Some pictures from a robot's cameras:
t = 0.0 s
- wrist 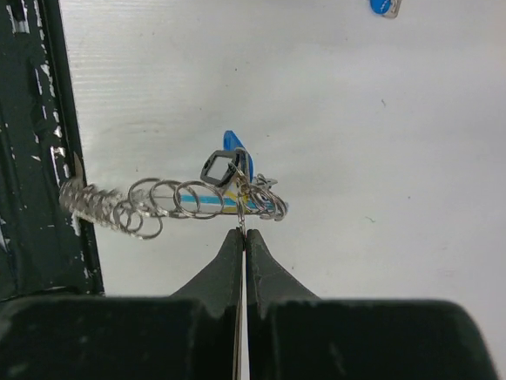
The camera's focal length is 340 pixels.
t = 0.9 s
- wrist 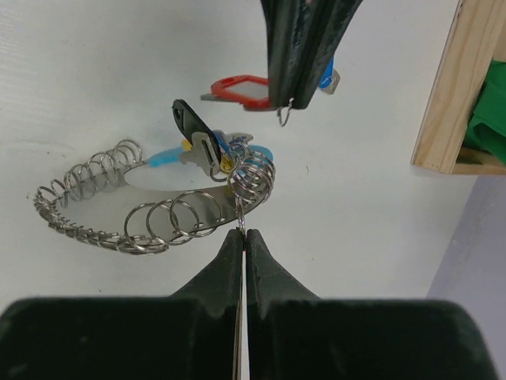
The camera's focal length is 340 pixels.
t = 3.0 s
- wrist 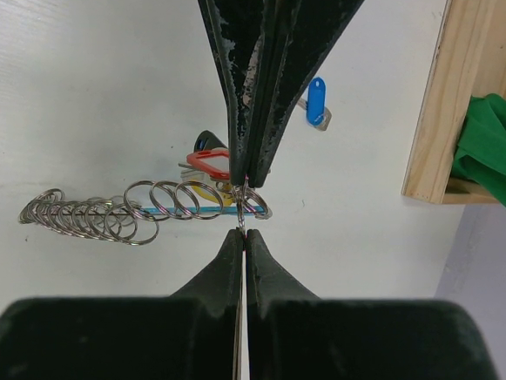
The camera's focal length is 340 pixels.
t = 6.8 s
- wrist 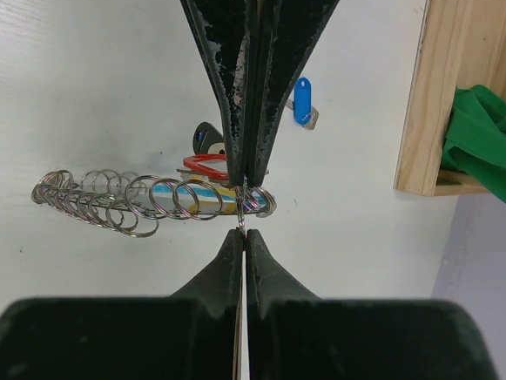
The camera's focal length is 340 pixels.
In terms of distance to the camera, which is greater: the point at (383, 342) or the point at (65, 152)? The point at (65, 152).
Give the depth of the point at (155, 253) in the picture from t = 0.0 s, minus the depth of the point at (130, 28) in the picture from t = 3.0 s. 9.1 centimetres.
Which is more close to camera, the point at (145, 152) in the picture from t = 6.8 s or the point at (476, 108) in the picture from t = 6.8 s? The point at (145, 152) in the picture from t = 6.8 s.
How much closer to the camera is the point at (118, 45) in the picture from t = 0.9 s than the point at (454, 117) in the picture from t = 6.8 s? 18.1 centimetres.
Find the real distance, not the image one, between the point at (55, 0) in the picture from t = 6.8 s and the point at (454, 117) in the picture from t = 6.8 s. 43.7 centimetres.
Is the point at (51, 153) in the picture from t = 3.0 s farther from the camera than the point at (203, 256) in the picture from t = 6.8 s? No.
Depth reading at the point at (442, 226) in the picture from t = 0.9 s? 58.2 centimetres.
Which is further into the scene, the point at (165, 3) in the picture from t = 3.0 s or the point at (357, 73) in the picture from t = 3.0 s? The point at (357, 73) in the picture from t = 3.0 s.
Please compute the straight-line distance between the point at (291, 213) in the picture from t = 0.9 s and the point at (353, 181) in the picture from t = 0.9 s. 9.7 centimetres.
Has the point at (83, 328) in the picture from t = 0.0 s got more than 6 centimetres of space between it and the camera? No.
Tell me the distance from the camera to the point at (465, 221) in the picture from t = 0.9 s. 61.2 centimetres.
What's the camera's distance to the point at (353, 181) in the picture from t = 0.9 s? 42.8 centimetres.
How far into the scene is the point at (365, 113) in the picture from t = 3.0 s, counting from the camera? 40.9 centimetres.
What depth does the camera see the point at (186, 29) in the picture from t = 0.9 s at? 26.8 centimetres.
